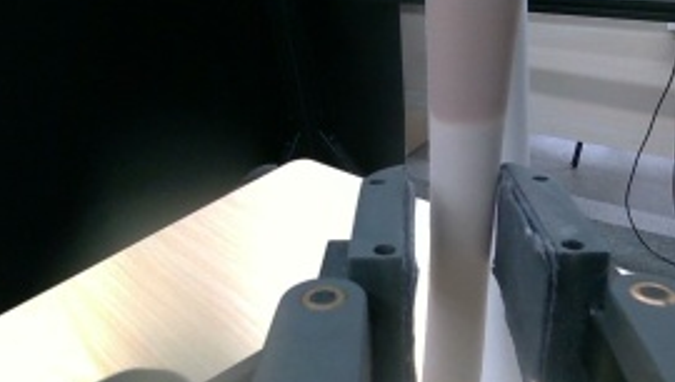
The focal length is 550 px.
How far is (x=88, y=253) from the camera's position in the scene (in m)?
1.35

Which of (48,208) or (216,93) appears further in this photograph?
(216,93)

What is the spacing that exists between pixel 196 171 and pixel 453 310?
144.7cm

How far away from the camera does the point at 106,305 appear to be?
0.55 meters

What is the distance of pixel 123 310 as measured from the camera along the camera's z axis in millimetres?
539

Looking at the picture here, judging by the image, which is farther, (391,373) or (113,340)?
(113,340)

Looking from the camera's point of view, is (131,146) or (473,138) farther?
(131,146)

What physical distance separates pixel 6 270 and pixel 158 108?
18.47 inches

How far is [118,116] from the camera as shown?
51.28 inches

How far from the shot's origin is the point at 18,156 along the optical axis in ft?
3.86

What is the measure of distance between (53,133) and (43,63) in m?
0.14

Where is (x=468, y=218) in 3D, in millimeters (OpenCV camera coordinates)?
(23, 5, 92)

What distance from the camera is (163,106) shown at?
1.37 m

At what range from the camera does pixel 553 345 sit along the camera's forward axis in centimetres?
7.4

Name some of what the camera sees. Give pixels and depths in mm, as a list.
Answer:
- spoon (466,191): 90 mm

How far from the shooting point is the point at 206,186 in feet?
5.01

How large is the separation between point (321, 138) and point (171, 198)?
1.611 feet

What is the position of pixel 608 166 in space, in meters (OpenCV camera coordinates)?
(0.941, -0.086, 1.780)
